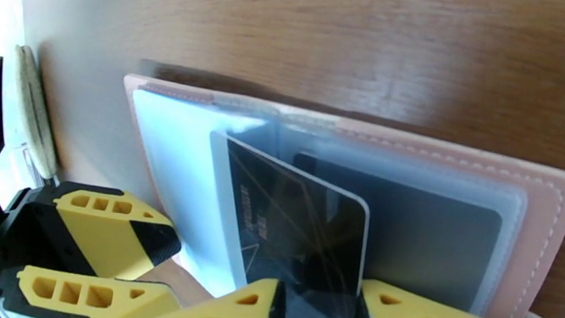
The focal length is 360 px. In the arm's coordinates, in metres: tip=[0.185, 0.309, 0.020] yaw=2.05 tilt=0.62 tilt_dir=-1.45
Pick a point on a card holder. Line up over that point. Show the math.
Card holder: pixel (507, 201)
Spot straight below the gripper: (338, 284)
Gap right in the picture ≈ 0.037 m
Gap up in the picture ≈ 0.035 m
Picture right, in the arm's axes = (cos(yaw), sin(yaw)) = (cos(2.05), sin(2.05)) = (-0.461, 0.887)
Picture up, in the arm's axes = (-sin(yaw), cos(yaw)) = (-0.887, -0.461)
Move = gap right × picture right + gap up × picture up = 0.037 × (-0.461, 0.887) + 0.035 × (-0.887, -0.461) = (-0.048, 0.017) m
New position = tip + move = (0.185, 0.309) + (-0.048, 0.017) = (0.137, 0.326) m
Length of the move = √((-0.048)² + 0.017²) = 0.051 m
Already lined up (within 0.02 m)? 0.051 ≥ 0.02, so no
